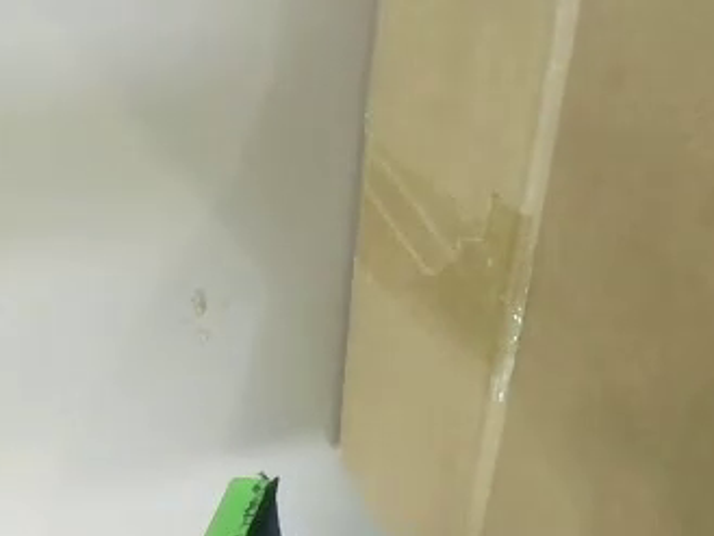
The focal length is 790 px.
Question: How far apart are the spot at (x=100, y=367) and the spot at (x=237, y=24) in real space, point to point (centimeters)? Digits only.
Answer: 13.0

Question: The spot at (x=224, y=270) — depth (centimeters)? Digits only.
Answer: 28.4

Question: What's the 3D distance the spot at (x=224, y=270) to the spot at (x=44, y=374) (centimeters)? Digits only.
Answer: 7.6

